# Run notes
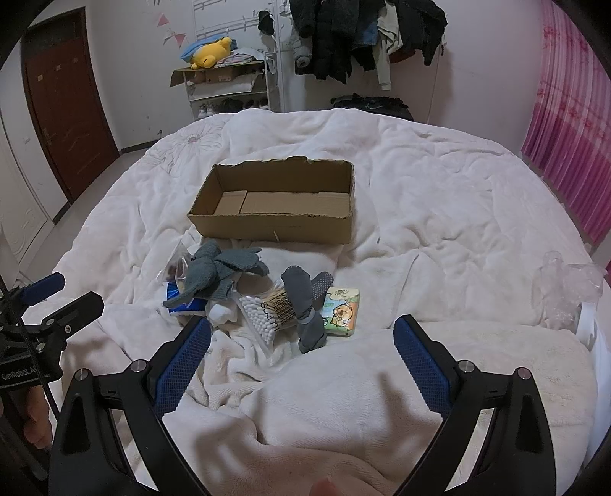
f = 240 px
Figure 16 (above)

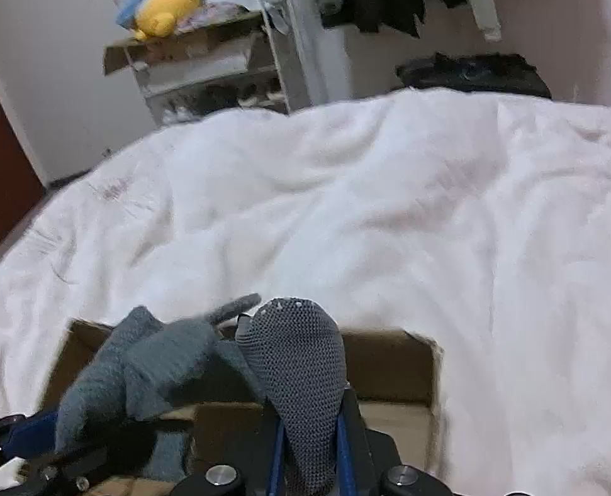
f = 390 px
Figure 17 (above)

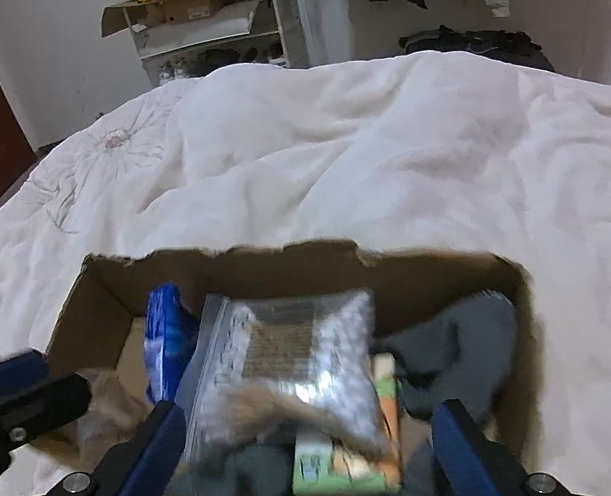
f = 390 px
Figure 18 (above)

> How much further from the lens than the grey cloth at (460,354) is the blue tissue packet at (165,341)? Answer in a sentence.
The blue tissue packet at (165,341) is farther by 0.033 m.
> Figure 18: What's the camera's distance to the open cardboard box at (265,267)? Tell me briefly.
Looks like 0.188 m.
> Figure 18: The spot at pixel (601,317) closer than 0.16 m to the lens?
no
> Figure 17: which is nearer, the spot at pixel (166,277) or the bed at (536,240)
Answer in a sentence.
Pretty sure it's the bed at (536,240).
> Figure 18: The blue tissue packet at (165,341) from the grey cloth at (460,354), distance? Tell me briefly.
0.134 m or so.
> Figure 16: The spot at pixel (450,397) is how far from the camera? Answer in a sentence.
I'd say 0.056 m.
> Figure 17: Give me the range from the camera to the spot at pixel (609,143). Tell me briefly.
Roughly 0.467 m.
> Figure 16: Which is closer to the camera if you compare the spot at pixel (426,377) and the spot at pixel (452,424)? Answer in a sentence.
The closer one is the spot at pixel (452,424).
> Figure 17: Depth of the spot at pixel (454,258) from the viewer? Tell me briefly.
Estimated at 0.316 m.
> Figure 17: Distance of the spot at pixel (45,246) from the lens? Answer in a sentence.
I'd estimate 0.549 m.
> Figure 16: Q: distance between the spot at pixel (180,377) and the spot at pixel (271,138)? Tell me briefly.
Straight line: 0.456 m.
